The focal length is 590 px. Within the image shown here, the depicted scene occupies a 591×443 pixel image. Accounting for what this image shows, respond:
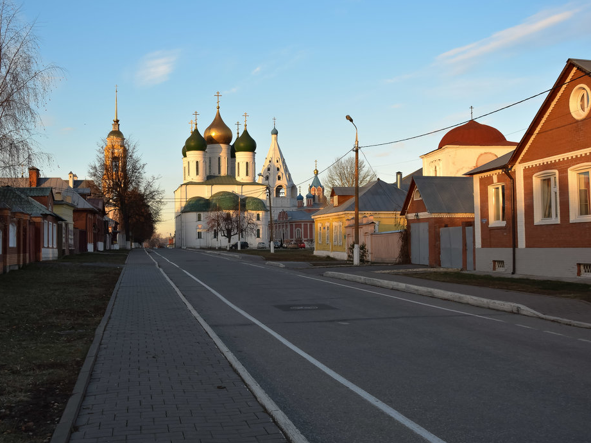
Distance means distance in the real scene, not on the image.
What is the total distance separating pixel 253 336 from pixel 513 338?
4316mm

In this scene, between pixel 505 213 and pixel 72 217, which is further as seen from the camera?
pixel 72 217

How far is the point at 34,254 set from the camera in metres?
31.4

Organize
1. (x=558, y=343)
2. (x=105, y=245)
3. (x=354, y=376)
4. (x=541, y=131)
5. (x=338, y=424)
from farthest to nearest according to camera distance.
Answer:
(x=105, y=245) → (x=541, y=131) → (x=558, y=343) → (x=354, y=376) → (x=338, y=424)

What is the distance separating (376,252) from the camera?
37.5 m

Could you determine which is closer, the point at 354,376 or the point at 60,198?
the point at 354,376

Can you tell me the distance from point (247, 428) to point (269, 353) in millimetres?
3500

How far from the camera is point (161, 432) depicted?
513 centimetres

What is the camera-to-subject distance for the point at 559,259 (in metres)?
21.2

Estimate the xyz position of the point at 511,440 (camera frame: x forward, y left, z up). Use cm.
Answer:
(489, -177, -179)

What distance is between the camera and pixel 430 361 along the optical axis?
8.05 m

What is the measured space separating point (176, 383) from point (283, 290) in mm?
11729

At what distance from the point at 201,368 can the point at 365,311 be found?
6.31 metres

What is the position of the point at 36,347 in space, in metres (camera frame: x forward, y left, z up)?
(9.18, 4.02, -1.95)

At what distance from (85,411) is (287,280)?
56.6 ft

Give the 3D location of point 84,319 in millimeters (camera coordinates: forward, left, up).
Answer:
(12502, 4452, -2070)

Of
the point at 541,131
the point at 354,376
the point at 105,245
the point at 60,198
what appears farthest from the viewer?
the point at 105,245

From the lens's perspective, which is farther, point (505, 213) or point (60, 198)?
point (60, 198)

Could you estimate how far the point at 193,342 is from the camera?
9681 mm

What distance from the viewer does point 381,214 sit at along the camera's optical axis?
41.5 m

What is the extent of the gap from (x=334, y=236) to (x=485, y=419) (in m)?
40.3

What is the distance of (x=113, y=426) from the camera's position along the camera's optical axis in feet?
17.4

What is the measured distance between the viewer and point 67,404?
5794 millimetres
